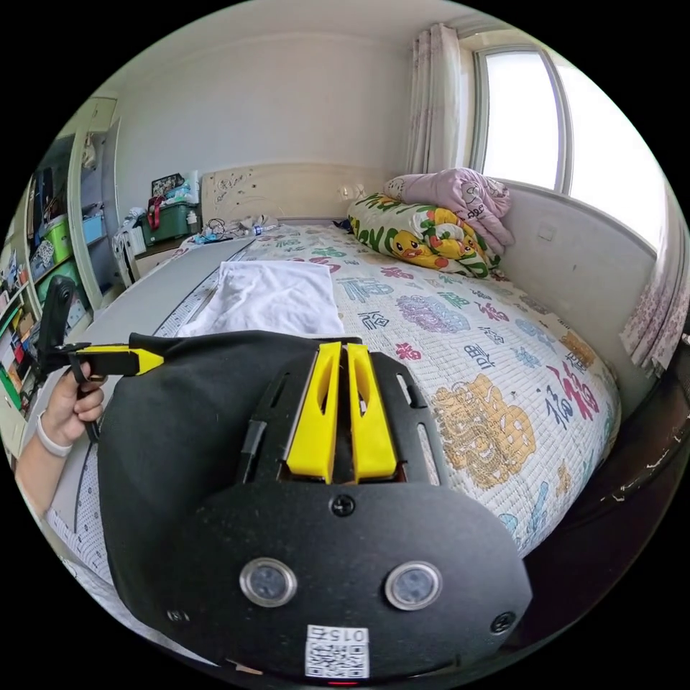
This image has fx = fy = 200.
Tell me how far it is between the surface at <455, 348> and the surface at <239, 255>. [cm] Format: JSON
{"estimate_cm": 103.9}
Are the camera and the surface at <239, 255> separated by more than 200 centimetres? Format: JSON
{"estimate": false}
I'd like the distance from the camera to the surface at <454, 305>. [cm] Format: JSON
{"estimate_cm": 60.5}
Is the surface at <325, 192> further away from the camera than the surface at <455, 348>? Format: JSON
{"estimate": true}
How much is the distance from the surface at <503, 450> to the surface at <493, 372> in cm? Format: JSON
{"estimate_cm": 18.4}
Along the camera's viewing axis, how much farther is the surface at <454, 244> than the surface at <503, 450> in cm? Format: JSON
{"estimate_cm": 61.7}
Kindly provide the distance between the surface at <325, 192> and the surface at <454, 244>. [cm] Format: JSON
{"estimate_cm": 169.7}
